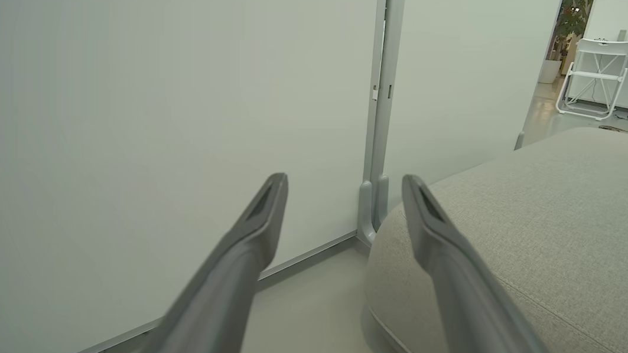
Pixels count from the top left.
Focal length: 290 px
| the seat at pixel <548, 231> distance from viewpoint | 39 centimetres. |
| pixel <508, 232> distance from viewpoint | 40 centimetres. |
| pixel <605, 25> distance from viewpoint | 261 centimetres. |
